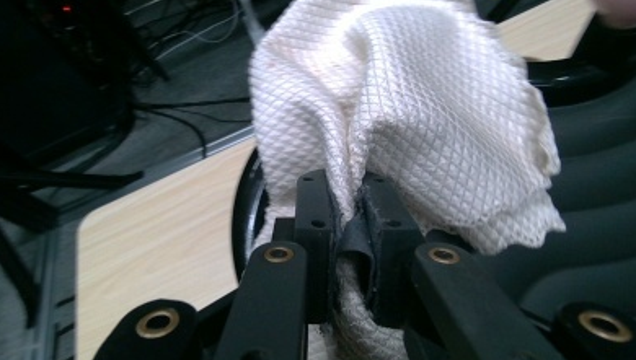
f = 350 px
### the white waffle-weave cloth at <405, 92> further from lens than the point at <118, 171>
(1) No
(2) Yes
(1) No

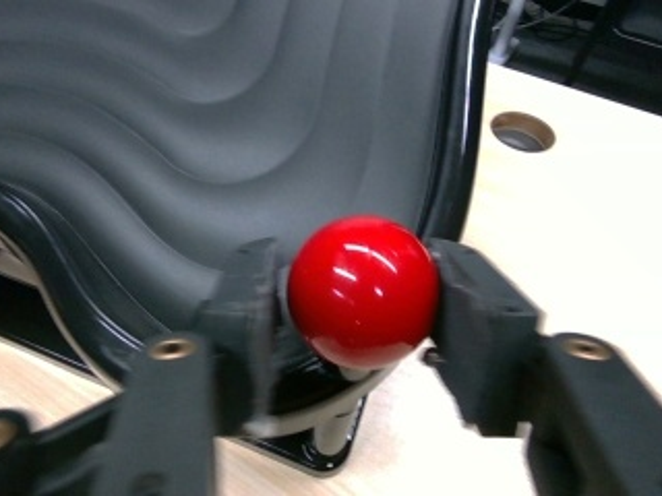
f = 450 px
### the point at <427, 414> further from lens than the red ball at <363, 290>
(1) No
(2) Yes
(2) Yes

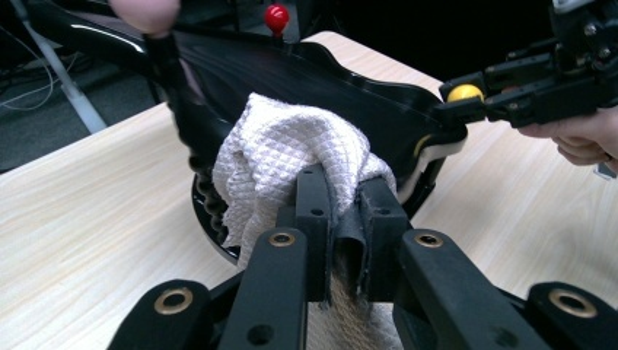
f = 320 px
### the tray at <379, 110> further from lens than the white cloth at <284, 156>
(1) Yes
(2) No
(1) Yes

